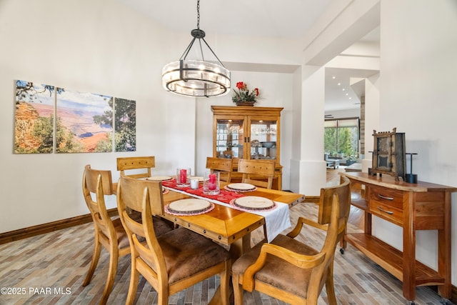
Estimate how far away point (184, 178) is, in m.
1.995
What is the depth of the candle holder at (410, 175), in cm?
155.0
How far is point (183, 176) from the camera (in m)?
1.992
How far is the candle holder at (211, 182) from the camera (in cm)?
174.0
